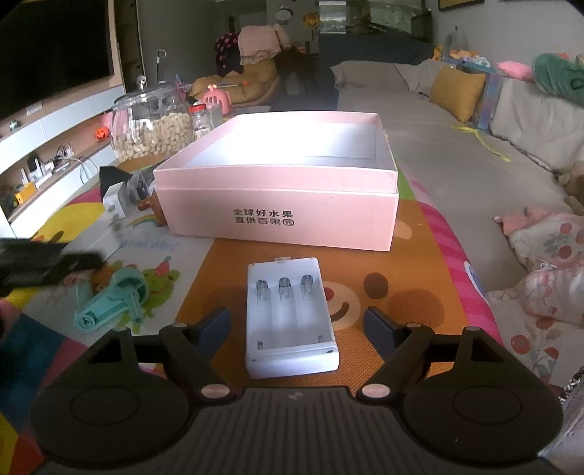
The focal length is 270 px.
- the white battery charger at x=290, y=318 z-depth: 5.3 inches
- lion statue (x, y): lion statue not found
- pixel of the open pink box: x=277, y=216
